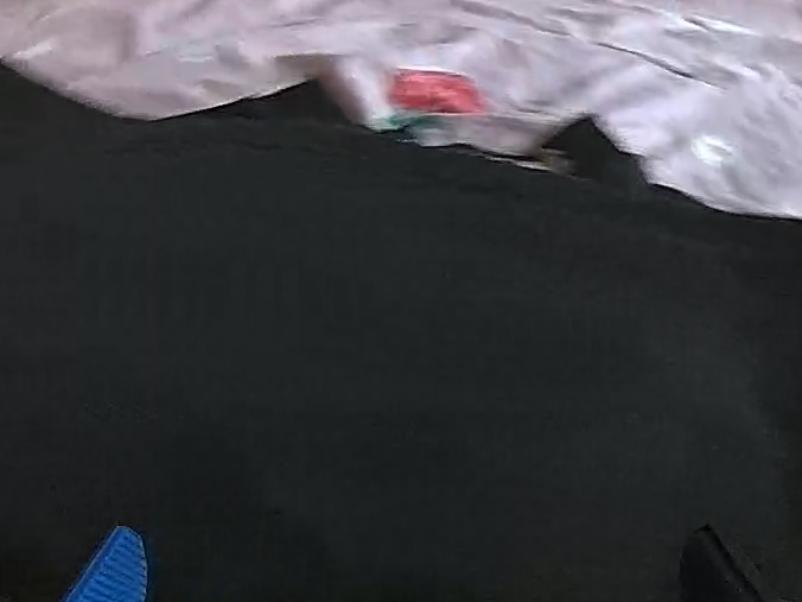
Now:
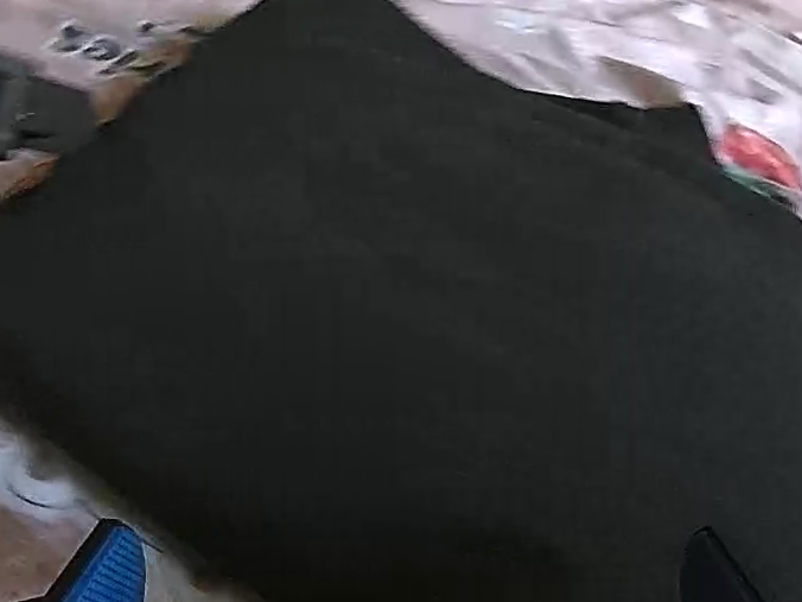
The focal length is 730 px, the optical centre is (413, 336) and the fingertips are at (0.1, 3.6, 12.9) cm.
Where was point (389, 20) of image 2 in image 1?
[45, 101]
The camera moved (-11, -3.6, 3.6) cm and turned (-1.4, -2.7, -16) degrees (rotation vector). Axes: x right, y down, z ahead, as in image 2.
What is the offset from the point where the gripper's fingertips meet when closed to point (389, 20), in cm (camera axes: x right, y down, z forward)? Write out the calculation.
Match in image 1: (45, 101)
Lens distortion: too large to triangulate
Estimated depth ≈ 26.0 cm
Right of the camera ≈ -0.9 cm
Down from the camera ≈ -12.0 cm
Offset = (right, down, depth) − fingertips = (-0.9, -12.0, 26.0) − (0.1, 3.6, 12.9) = (-1.0, -15.6, 13.1) cm
Is that point where the fingertips would close? no
